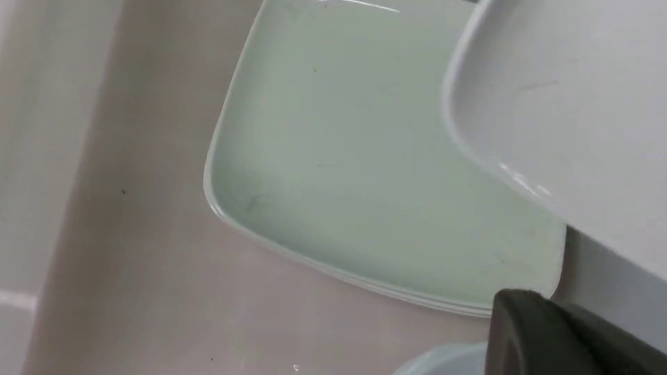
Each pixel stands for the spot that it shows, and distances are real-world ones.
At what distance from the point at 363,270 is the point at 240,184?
9.3 centimetres

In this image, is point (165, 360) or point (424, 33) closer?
point (165, 360)

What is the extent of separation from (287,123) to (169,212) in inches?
3.91

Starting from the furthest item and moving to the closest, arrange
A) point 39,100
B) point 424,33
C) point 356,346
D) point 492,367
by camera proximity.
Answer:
point 424,33 → point 356,346 → point 39,100 → point 492,367

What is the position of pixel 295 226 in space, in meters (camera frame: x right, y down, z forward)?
(-0.024, 0.024, 0.392)

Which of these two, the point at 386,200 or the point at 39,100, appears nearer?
the point at 39,100

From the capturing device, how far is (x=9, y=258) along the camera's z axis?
324mm

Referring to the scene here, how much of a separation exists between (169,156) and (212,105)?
0.051m

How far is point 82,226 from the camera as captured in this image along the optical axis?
0.394m

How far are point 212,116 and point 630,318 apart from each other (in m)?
0.296

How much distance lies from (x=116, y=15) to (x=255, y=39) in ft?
0.336

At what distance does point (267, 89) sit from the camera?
0.432 m

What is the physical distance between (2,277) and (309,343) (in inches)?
7.11

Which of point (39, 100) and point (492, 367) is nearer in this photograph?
point (492, 367)

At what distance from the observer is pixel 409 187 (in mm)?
430

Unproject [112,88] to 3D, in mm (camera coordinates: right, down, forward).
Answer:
(-156, -70, 436)

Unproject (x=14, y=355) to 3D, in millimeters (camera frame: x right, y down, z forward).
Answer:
(-179, 94, 350)

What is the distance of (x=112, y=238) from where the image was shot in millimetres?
395

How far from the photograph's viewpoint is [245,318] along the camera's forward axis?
0.393 metres

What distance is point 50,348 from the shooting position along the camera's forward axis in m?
0.362

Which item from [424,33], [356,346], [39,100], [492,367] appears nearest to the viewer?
[492,367]

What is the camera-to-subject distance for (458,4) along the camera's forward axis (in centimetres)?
48.3

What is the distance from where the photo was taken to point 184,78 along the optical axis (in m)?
0.452
